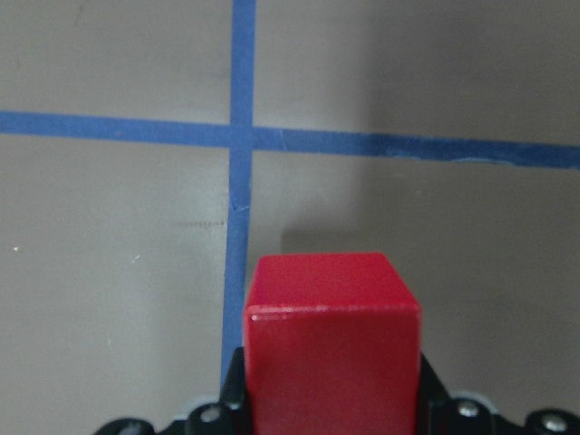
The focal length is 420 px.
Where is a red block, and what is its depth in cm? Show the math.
Location: (333, 319)
Edges: (245, 343), (419, 343)
Span in pixels = 419 - 245 = 174 px
Actual span: about 4.6 cm
Depth = focal length * actual span / span in pixels = 420 * 4.6 / 174 = 11.1 cm
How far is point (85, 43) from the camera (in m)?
0.18
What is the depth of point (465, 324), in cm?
19.7
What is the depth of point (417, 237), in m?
0.19
